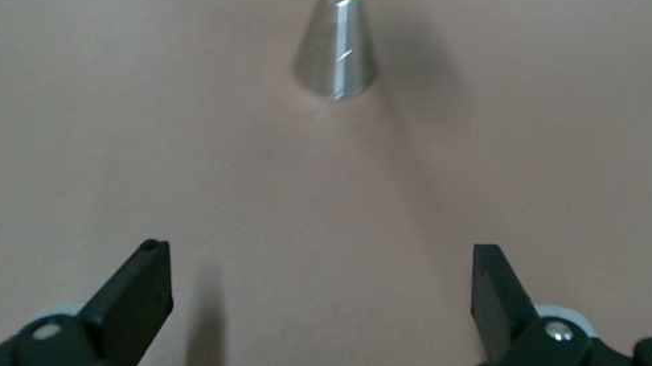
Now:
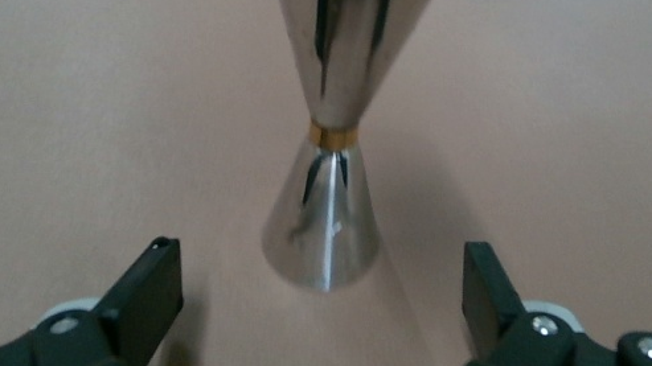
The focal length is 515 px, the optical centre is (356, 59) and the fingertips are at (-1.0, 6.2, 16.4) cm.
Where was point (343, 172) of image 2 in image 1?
[351, 13]
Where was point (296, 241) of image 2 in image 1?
[316, 65]
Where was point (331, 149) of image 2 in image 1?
out of view
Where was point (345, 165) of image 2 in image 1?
[353, 8]
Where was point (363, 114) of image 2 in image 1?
out of view
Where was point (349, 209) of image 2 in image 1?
[355, 41]
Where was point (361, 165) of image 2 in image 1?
[365, 8]
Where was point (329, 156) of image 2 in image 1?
[340, 1]
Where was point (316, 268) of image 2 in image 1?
[330, 84]
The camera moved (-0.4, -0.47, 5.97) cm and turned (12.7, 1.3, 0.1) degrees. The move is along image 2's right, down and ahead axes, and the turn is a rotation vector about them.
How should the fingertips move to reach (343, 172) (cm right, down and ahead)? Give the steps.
Match in image 1: (351, 13)
Lens distortion: small
Without the rotation = (351, 13) rotated by (-12.7, -1.3, -0.1) degrees = (339, 128)
Parallax in y = 128 − 172 = -44 px
Pixels from centre = 128 − 59 = 69 px
Depth = (focal length × move down − pixels from centre × move ahead) / parallax = (515 × (-0.47) − 69 × 5.97) / (-44) = (-242.05 − 411.93) / (-44) = -653.98 / (-44) = 14.9 cm
Right of the camera = (x − centre x) × depth / focal length = (343 − 356) × 14.9 / 515 = -0.4 cm
Down from the camera = (y − centre y) × depth / focal length = (172 − 59) × 14.9 / 515 = 3.3 cm
From the fingertips = (right, down, depth) − fingertips = (-0.4, 3.3, 14.9) − (-1.0, 6.2, 16.4) = (0.6, -2.9, -1.5) cm
Would closing now pinch that exact spot? no
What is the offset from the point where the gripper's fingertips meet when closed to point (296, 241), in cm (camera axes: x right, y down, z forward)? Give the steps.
Match in image 1: (316, 65)
Lens distortion: small
Without the rotation = (316, 65) rotated by (-12.7, -1.3, -0.1) degrees = (303, 182)
Parallax in y = 182 − 241 = -59 px
Pixels from centre = 182 − 59 = 123 px
Depth = (focal length × move down − pixels from centre × move ahead) / parallax = (515 × (-0.47) − 123 × 5.97) / (-59) = (-242.05 − 734.31) / (-59) = -976.36 / (-59) = 16.5 cm
Right of the camera = (x − centre x) × depth / focal length = (296 − 356) × 16.5 / 515 = -1.9 cm
Down from the camera = (y − centre y) × depth / focal length = (241 − 59) × 16.5 / 515 = 5.8 cm
From the fingertips = (right, down, depth) − fingertips = (-1.9, 5.8, 16.5) − (-1.0, 6.2, 16.4) = (-0.9, -0.4, 0.1) cm
Would closing now pinch that exact spot? yes
